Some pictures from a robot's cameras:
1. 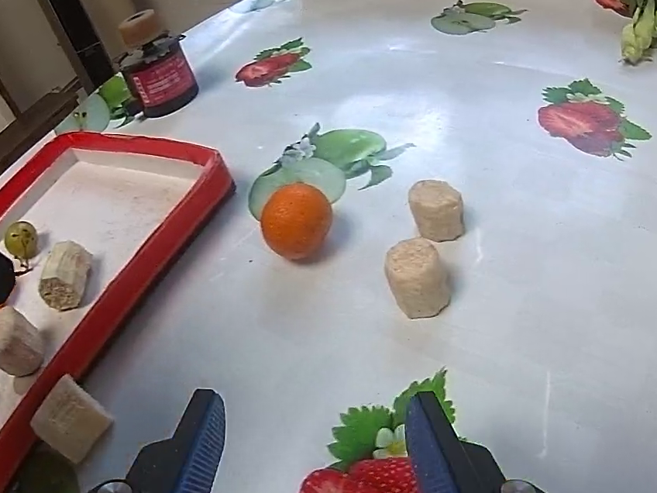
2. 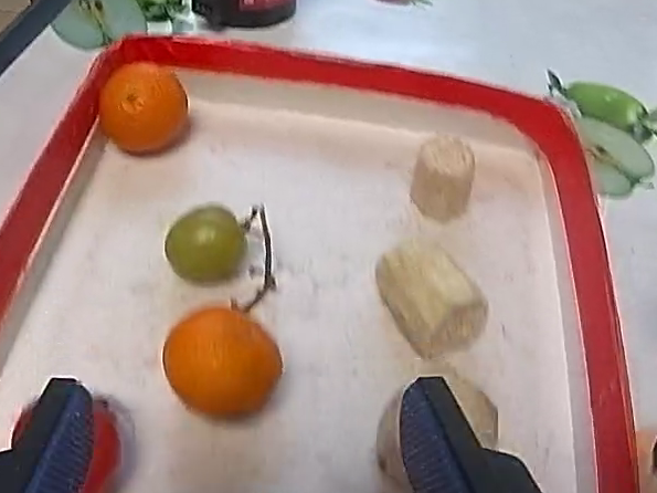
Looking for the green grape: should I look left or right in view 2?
left

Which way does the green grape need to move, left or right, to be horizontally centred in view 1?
right

